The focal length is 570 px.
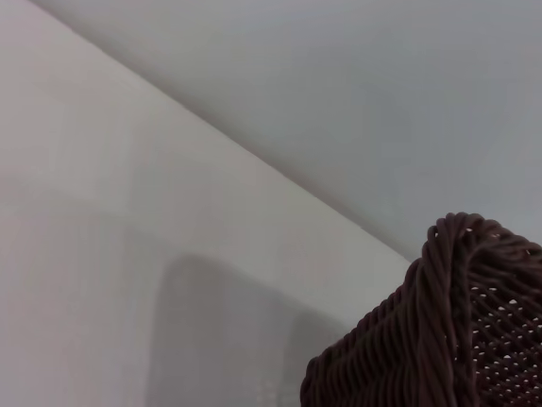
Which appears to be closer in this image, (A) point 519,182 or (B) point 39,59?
(B) point 39,59

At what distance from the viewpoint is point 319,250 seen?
0.430 metres

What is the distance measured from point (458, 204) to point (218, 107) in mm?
221

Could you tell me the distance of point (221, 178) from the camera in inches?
15.30

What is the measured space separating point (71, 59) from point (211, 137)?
0.349 feet

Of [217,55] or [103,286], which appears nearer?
[103,286]

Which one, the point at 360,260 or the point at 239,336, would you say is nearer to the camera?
the point at 239,336

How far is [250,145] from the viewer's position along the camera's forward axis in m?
0.446

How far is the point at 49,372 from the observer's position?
0.232 m

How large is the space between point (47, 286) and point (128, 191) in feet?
0.265

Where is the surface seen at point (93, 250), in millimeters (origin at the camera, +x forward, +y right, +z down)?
(278, -85, 23)

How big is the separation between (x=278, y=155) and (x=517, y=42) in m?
0.184

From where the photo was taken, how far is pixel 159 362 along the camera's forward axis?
0.272 meters

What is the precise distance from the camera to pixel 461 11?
0.345 metres

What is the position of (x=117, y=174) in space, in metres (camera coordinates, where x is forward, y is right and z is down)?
(0.318, -0.084, -0.016)

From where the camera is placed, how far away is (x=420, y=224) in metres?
0.512

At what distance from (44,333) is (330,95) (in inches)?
9.92

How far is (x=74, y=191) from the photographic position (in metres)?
0.289

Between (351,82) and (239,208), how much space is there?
0.116 meters

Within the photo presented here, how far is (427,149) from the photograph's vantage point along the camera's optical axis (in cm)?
44.2

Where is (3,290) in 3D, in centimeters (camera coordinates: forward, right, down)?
(23.6, -10.9, 3.5)
